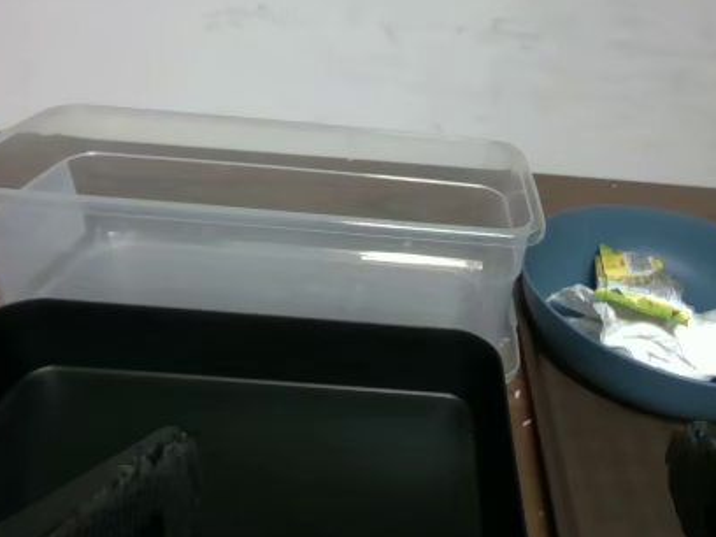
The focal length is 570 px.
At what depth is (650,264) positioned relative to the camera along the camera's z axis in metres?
0.386

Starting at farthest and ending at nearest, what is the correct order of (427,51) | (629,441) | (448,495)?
(427,51) → (629,441) → (448,495)

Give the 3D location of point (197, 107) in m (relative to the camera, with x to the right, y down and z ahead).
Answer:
(-0.163, -0.166, 0.609)

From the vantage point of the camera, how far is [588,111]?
0.560m

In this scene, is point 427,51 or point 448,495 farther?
point 427,51

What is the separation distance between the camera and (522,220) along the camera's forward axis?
1.032ft

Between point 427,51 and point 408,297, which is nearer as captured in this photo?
point 408,297

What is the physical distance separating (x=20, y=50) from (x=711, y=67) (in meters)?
0.687

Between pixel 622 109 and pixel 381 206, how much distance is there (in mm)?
312

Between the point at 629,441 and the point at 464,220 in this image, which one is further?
the point at 464,220

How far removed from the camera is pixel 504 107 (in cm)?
57.0

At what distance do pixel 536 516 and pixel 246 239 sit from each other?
7.80 inches

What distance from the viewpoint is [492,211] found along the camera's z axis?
1.282 feet

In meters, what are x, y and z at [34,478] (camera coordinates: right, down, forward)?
(-0.148, 0.096, 0.284)

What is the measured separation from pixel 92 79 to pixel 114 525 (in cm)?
61.5

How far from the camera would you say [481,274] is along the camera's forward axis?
30.0 centimetres

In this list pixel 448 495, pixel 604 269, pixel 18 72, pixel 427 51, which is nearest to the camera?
pixel 448 495

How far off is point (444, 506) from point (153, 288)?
199 mm

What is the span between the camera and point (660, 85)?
538mm

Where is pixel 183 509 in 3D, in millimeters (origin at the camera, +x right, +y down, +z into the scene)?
(-29, 40, 100)

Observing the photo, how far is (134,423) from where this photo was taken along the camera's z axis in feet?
1.016

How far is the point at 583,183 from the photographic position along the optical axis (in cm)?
58.4

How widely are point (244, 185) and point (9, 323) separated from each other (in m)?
0.171
